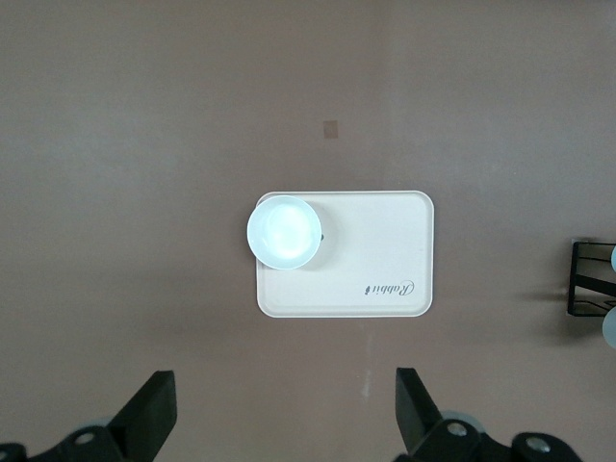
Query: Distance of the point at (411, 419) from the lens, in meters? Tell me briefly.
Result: Along the camera's viewing axis, the point at (411, 419) is 0.125 m out.
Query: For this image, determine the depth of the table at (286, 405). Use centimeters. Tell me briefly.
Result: The table at (286, 405) has a depth from the camera of 67.7 cm.
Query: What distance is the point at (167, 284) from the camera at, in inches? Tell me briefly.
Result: The camera sees the point at (167, 284) at a depth of 26.1 in.
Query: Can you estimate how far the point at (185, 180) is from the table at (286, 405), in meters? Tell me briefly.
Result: Taking depth into account, the table at (286, 405) and the point at (185, 180) are 0.443 m apart.
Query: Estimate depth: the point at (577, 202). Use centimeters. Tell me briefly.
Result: From where the picture was taken, the point at (577, 202) is about 64.0 cm away.
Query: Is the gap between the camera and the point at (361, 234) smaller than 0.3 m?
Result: nope
